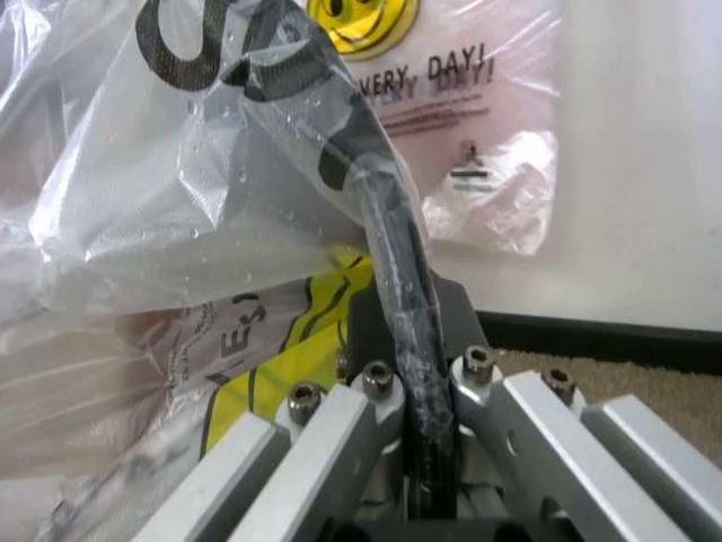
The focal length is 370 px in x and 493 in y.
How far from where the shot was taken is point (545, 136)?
0.293 metres

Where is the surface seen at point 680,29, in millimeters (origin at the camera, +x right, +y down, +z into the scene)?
(254, -144, 286)

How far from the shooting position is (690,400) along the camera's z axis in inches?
16.41

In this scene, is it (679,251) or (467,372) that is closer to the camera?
(467,372)

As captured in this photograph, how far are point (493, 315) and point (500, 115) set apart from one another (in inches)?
10.00

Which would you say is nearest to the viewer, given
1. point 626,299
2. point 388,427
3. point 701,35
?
point 388,427

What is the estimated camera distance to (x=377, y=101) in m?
0.355

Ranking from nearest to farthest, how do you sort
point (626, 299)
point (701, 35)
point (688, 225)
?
point (701, 35)
point (688, 225)
point (626, 299)

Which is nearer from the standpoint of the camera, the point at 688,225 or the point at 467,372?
the point at 467,372

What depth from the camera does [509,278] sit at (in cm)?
46.7

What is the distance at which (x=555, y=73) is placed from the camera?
0.277 m

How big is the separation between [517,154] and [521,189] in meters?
0.022

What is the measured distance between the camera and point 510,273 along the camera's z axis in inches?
18.18

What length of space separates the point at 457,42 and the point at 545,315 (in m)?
0.302

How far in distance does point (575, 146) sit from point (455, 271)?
0.600ft

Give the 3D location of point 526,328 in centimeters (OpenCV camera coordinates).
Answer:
(22.8, 5.5, 49.5)

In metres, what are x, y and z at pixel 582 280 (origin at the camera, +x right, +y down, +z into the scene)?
(0.265, 0.006, 0.430)

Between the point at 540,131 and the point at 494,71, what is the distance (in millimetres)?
52

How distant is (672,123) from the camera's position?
0.318 m

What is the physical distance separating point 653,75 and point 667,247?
0.470ft

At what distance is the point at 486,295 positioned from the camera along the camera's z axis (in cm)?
49.5

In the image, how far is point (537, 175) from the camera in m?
0.300

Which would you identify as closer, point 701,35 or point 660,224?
point 701,35
